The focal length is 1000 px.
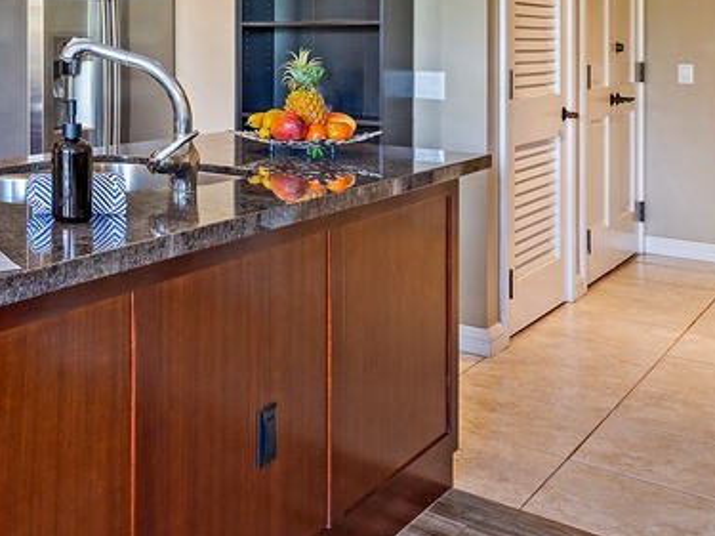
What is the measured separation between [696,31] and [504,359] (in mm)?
2833

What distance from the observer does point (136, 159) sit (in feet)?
8.66

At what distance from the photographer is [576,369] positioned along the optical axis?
4.19 metres

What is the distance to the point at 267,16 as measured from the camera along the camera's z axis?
14.9ft

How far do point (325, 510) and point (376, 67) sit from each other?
2.53m

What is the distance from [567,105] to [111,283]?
3741 mm

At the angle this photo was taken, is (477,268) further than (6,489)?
Yes

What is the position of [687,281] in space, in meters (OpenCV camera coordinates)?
(1.73, 0.05, 5.79)

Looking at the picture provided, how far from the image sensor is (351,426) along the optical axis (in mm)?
2453

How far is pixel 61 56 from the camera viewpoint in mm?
2052

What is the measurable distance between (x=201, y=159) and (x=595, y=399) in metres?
1.85

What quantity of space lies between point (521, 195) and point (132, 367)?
3.10 meters

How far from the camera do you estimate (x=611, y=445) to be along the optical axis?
342 centimetres

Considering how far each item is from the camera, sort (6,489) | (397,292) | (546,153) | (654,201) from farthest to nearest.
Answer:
(654,201) > (546,153) > (397,292) > (6,489)

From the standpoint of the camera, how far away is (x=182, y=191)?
2108 millimetres

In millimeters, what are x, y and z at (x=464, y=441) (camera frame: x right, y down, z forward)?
(323, 545, 3368)

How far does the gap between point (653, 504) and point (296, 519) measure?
120 centimetres

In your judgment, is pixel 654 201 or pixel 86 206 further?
pixel 654 201

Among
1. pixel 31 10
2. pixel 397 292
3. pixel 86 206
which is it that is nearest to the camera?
pixel 86 206

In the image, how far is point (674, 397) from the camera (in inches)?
154

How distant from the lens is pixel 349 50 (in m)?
4.50

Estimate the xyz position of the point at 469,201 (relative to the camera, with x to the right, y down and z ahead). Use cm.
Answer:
(45, -29, 427)
